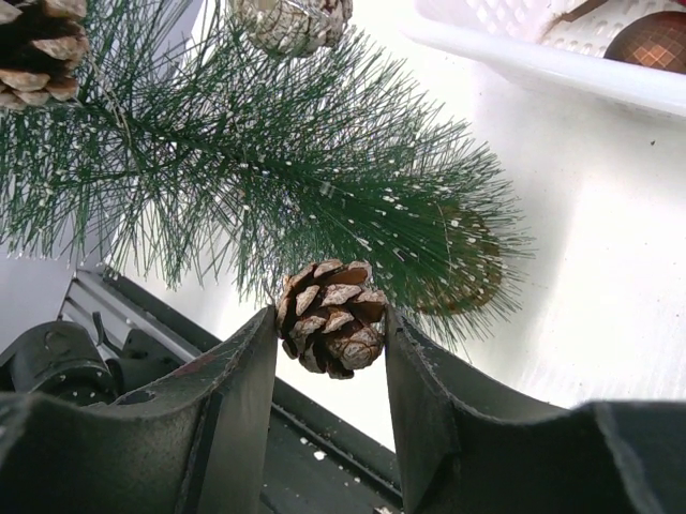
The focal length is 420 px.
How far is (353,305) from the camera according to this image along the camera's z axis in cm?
13.7

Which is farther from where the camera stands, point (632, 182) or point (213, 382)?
point (632, 182)

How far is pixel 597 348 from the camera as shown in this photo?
0.763 ft

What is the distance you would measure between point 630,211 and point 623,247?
2.2cm

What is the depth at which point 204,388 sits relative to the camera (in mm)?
78

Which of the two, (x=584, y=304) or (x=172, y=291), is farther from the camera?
(x=172, y=291)

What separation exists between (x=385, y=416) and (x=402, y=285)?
0.135 m

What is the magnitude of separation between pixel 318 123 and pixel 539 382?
0.194 m

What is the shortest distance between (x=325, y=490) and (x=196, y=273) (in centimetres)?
25.6

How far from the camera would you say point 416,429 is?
89 millimetres

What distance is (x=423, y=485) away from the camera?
82 mm

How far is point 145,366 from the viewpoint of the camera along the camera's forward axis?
0.396 meters

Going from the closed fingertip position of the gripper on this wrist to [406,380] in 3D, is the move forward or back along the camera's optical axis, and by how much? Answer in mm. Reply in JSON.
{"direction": "back", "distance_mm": 49}

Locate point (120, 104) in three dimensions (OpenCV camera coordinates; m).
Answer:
(-0.074, -0.052, 0.139)

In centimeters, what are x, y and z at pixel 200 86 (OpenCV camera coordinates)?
(-5.2, -6.4, 15.3)

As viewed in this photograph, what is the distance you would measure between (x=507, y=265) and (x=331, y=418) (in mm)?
172

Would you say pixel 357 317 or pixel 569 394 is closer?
pixel 357 317

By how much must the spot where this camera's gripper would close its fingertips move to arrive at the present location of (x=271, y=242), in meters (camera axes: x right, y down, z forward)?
(-0.029, -0.028, 0.043)

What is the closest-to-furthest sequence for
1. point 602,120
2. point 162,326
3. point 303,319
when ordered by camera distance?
point 303,319 < point 602,120 < point 162,326

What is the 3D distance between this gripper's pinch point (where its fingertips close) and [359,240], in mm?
52

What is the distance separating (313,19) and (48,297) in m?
0.640

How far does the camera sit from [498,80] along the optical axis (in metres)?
0.304

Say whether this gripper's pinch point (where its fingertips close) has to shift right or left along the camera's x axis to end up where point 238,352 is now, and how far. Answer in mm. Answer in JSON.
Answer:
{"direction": "left", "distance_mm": 21}

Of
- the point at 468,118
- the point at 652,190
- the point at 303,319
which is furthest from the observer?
the point at 468,118

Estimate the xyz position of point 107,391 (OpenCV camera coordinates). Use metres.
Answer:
(-0.195, 0.109, 0.345)

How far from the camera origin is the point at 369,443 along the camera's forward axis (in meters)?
0.297

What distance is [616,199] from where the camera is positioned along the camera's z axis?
0.798 feet
